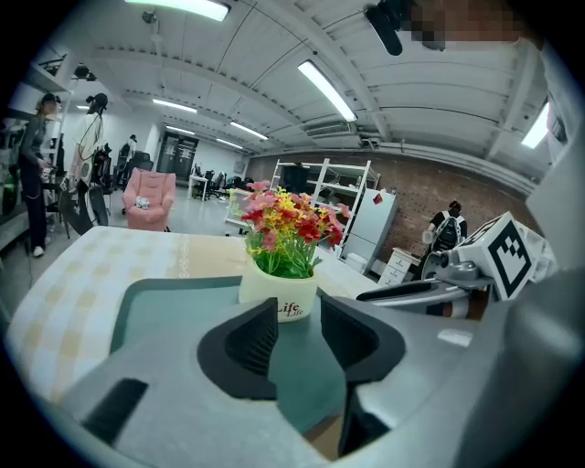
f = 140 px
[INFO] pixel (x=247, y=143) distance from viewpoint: 468 cm.
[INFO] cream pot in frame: True.
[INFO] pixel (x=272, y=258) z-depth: 18 cm.
